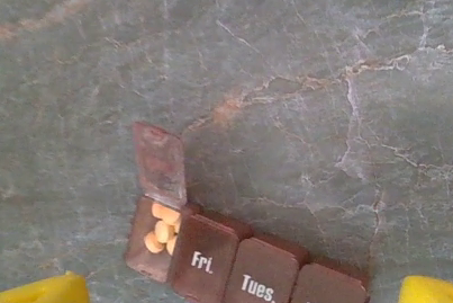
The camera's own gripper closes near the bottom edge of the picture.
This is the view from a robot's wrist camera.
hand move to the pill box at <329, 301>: Right: 3.5cm / down: 6.7cm / forward: 6.1cm.
